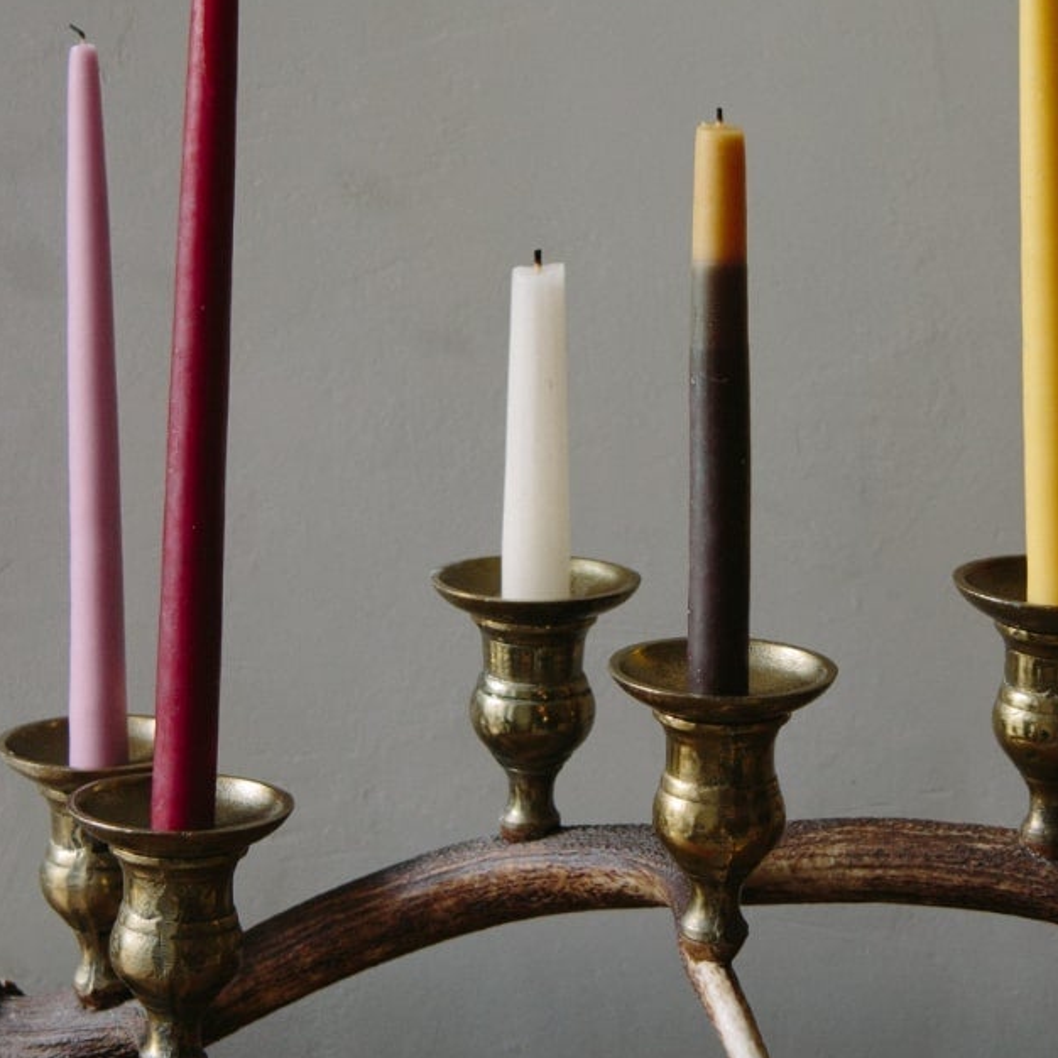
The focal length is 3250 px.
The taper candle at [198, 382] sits 0.925 m from the camera.
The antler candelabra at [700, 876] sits 0.969 m from the camera.
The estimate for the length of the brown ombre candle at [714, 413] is 0.166 m.
